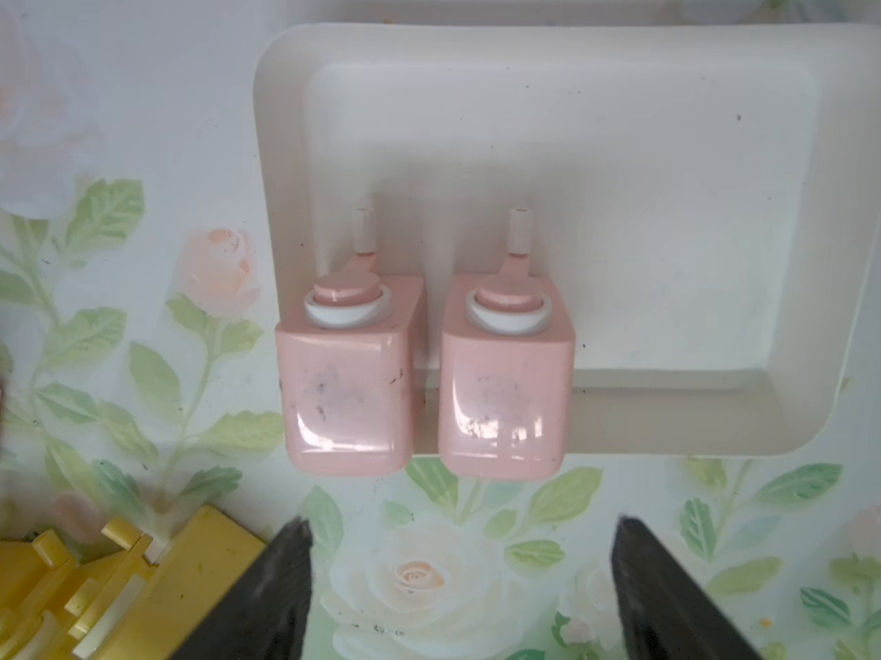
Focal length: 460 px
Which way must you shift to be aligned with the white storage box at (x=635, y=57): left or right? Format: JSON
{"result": "right"}
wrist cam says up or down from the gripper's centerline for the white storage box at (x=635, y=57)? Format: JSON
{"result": "up"}
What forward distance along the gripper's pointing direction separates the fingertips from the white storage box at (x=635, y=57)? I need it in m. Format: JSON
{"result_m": 0.176}
